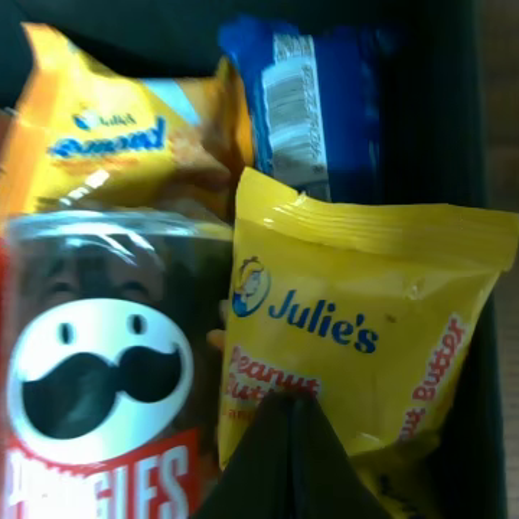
1. I need to know whether the yellow packet @ (x=365, y=278) is less than 0.9 inches from the hand's fingertips. (Y/N)
N
